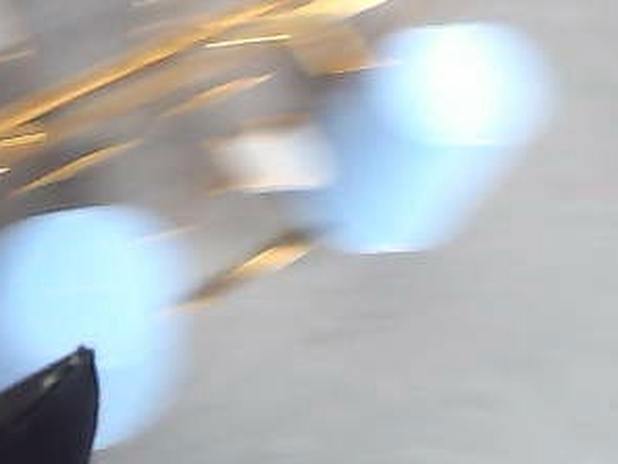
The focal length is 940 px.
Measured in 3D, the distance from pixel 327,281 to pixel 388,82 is 6 inches.
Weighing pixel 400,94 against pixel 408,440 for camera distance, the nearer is pixel 400,94.
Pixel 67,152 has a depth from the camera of 19 inches.
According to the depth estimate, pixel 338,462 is 19 inches from the camera.
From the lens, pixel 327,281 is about 20 inches away.
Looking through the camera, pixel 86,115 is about 20 inches away.
